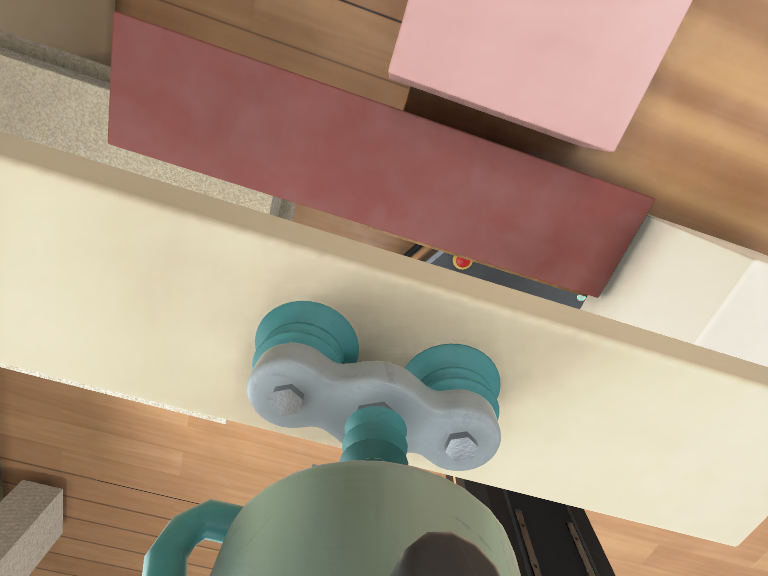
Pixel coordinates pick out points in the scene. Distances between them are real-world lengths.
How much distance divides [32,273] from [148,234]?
3.9 cm

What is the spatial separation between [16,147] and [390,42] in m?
1.065

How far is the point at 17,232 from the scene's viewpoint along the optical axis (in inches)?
4.56

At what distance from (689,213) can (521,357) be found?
366 mm

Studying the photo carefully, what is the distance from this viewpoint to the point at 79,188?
0.363 feet

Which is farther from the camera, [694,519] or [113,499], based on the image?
[113,499]

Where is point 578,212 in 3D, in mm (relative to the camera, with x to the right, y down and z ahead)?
(170, -66, 360)

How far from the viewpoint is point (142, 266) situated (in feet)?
0.392

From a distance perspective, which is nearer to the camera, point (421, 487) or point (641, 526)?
point (421, 487)

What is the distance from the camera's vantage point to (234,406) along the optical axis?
0.457ft

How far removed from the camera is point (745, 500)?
0.153 meters

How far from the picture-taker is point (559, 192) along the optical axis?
0.353 meters

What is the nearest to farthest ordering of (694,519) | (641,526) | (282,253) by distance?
(282,253), (694,519), (641,526)

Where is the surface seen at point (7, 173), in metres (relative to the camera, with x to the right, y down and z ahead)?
(-0.100, -0.030, 0.109)

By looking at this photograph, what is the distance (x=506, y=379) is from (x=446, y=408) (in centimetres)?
3.4

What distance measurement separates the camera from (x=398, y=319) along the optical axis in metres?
0.125

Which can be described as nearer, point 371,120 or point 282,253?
point 282,253

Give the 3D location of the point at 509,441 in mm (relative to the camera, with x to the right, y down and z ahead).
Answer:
(44, 54, 143)

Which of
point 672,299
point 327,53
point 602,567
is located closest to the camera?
point 672,299

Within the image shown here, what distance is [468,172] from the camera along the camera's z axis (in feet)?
1.143

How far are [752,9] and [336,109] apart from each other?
0.336 m

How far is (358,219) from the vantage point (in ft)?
1.202

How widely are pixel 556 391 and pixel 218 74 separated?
13.11 inches
